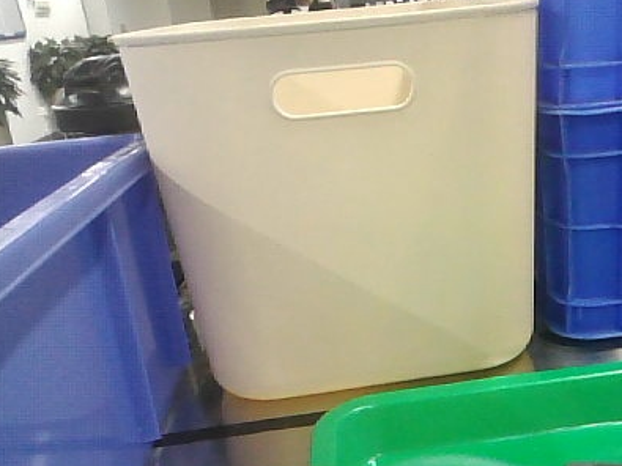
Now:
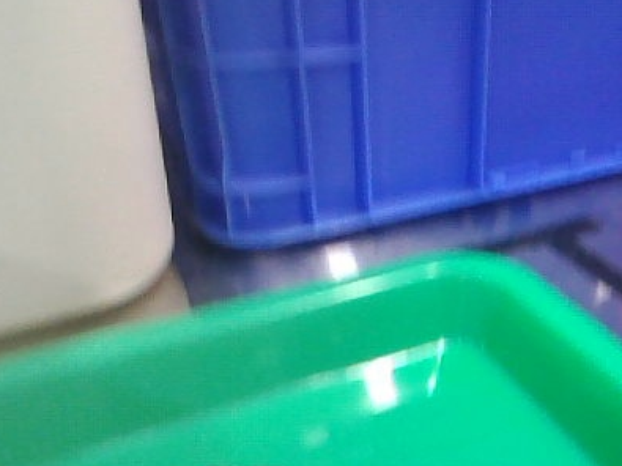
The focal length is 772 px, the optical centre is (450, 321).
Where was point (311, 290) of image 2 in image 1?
[618, 366]
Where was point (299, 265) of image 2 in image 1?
[611, 357]
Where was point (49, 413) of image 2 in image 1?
[467, 416]
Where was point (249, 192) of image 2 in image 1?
[582, 307]
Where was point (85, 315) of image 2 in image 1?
[478, 374]
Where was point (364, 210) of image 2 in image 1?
out of view
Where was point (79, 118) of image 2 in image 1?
[495, 258]
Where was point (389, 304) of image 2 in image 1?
out of view
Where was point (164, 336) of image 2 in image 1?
[530, 382]
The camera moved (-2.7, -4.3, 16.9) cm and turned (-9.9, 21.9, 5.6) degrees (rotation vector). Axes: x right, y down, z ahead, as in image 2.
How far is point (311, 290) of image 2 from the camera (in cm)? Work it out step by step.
Same point in image 1: (618, 366)
Lens distortion: small
Corrected for the turn = (618, 366) rotated by (9.9, -21.9, -5.6) degrees = (316, 229)
Shift in y = 229 - 290 = -61 px
Pixels from centre = 229 - 321 = -92 px
Depth = (focal length * move down - pixels from centre * move ahead) / shift = (772 * (-4.3) - (-92) * 16.9) / (-61) = (-3319.6 - (-1554.8)) / (-61) = -1764.8 / (-61) = 28.9 cm
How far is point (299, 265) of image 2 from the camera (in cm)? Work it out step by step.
Same point in image 1: (611, 357)
Lens distortion: small
Corrected for the turn = (611, 357) rotated by (9.9, -21.9, -5.6) degrees = (308, 220)
Shift in y = 220 - 265 = -45 px
Pixels from centre = 220 - 321 = -101 px
Depth = (focal length * move down - pixels from centre * move ahead) / shift = (772 * (-4.3) - (-101) * 16.9) / (-45) = (-3319.6 - (-1706.9)) / (-45) = -1612.7 / (-45) = 35.8 cm
